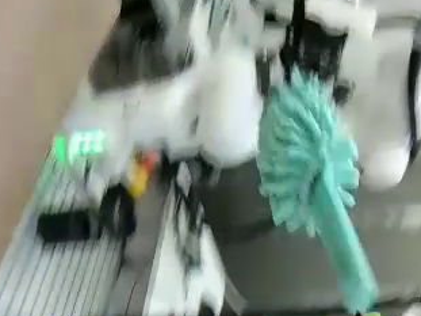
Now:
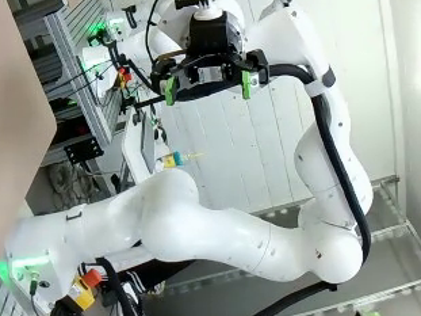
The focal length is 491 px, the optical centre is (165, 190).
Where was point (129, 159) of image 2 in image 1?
[194, 40]
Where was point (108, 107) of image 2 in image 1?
out of view
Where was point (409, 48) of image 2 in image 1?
out of view
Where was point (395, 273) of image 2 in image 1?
out of view
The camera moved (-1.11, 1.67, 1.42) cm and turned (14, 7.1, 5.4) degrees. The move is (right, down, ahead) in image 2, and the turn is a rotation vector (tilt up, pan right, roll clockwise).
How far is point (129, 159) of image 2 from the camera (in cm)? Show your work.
Match in image 1: (194, 40)
Lens distortion: too large to triangulate
Depth ≈ 210.6 cm
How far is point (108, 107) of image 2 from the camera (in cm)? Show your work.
Match in image 1: out of view, so can't triangulate
Depth ≈ 216.9 cm
